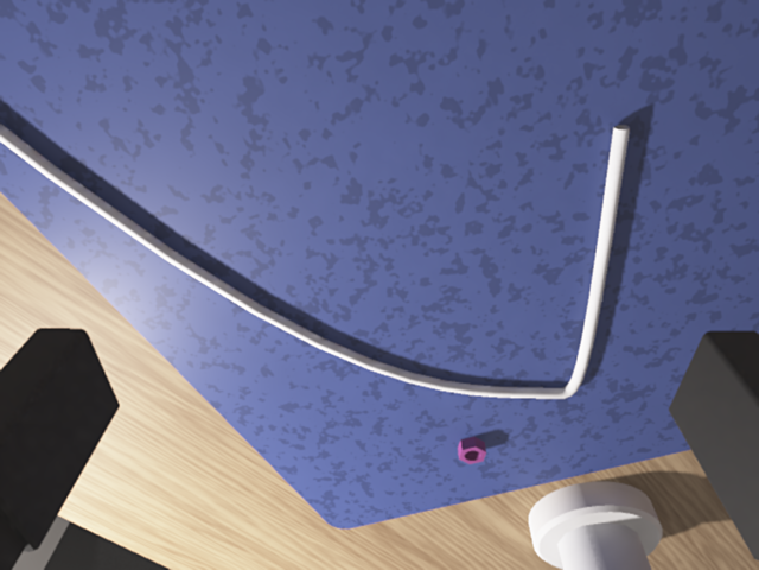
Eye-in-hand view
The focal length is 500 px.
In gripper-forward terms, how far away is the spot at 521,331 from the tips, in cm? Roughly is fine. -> 15 cm
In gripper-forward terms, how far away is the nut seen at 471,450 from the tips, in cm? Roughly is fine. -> 14 cm
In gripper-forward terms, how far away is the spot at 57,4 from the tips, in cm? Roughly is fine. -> 15 cm
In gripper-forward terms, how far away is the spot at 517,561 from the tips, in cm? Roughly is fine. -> 15 cm
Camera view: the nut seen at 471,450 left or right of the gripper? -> right
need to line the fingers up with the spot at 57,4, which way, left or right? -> left
